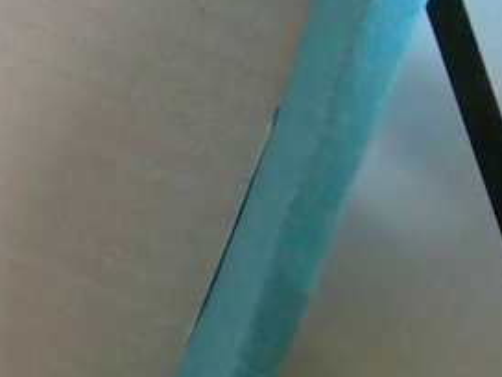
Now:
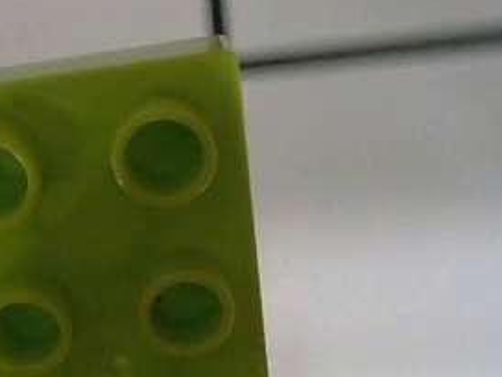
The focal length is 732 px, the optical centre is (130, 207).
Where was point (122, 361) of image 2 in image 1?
moved
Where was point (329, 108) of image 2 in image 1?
out of view
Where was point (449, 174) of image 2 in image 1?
out of view
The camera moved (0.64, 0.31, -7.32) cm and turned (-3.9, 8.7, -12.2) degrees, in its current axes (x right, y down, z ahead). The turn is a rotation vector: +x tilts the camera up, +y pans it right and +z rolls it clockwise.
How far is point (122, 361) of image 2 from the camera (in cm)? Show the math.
In image 1: it moved, so can't triangulate
Estimated depth ≈ 7.3 cm
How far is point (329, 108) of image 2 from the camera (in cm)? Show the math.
In image 1: out of view, so can't triangulate
Estimated depth ≈ 15.4 cm
